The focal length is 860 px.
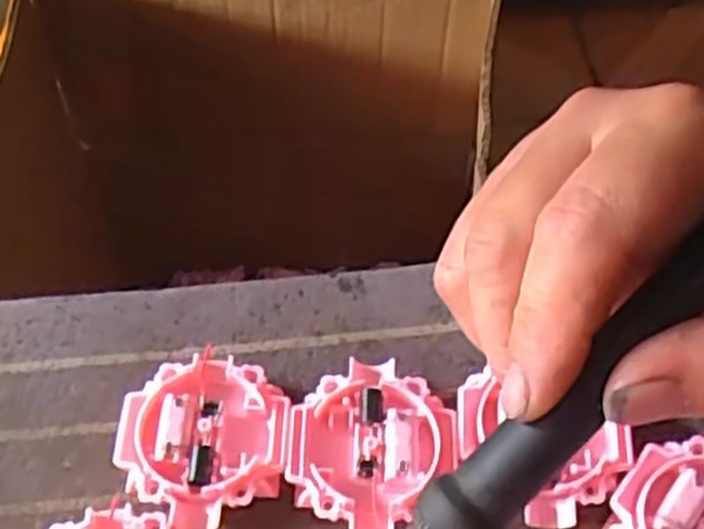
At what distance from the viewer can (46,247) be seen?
903 mm

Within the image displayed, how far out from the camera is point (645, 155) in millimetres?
188

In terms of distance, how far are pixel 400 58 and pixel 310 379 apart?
533 millimetres

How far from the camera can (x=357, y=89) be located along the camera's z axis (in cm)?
80.3

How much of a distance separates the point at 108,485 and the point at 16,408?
4.3 cm

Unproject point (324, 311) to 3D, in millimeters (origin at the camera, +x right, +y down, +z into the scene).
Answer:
(-10, 17, 308)

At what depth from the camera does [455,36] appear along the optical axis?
0.752 m

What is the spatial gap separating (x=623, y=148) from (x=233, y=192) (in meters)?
0.732

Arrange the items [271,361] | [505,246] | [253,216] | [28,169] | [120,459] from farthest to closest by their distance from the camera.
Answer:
[253,216] > [28,169] > [271,361] > [120,459] > [505,246]

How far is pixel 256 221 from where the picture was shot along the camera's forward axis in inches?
36.84

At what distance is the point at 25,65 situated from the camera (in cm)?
74.4

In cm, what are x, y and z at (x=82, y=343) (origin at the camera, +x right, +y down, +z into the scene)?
(-9.4, 2.8, 30.0)

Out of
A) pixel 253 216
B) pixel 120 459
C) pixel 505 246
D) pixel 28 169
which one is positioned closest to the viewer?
pixel 505 246

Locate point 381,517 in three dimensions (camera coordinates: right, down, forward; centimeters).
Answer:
(0.9, 7.7, 26.1)

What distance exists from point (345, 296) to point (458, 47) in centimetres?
50.6

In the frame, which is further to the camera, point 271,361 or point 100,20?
point 100,20

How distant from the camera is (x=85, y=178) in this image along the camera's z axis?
85.5 cm

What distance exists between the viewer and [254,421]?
0.279 meters

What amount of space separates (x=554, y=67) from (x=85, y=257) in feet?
2.805

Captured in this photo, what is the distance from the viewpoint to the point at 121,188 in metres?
0.874

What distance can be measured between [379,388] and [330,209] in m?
0.659

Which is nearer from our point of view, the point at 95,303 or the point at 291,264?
the point at 95,303
